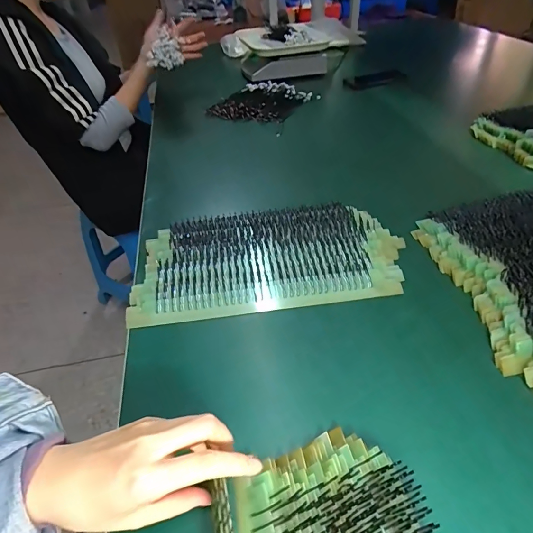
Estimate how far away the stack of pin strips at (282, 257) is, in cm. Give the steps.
Opposite edges: (131, 287), (399, 252)
Real span ≈ 35.0 cm
Span in pixels = √((399 − 131)² + (287 − 252)²) = 270 px
Focal length ≈ 370 px
Depth = focal length × real span ÷ span in pixels = 370 × 35.0 ÷ 270 = 48.0 cm
